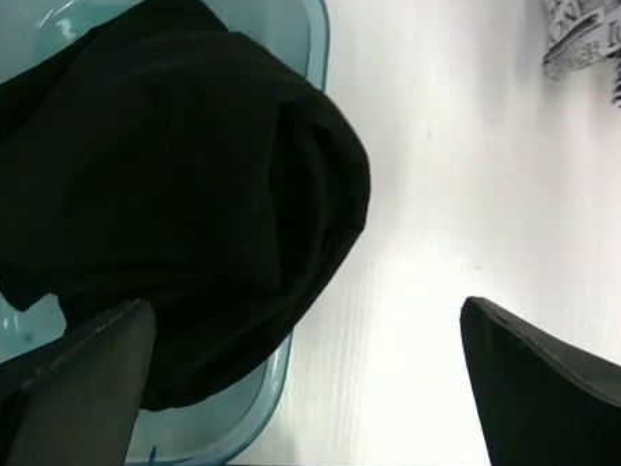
Depth ordering question: the surface at (188, 299) in front of the surface at (10, 461) relative to the camera? (yes/no)
Answer:
No
Hey, which is nearer the camera, the surface at (512, 119) or the surface at (504, 325)? Tell me briefly.
Answer:
Pretty sure it's the surface at (504, 325).
What distance is the surface at (130, 328) from the camera at? No need to be exact. Tell me briefly.
Answer:
The camera is 13 cm from the surface at (130, 328).
Estimate the camera's range to the surface at (436, 401). No need to be exact. Tell me briefly.
Answer:
Looks like 44 cm.
Depth of the surface at (354, 248) from the viewer? No need to be exact. Tell me briefly.
Answer:
Around 44 cm.
Report the point-to-point distance between the surface at (10, 461) and the surface at (188, 299). No need to be exact. Tell me briefly.
Answer:
My estimate is 24 cm.
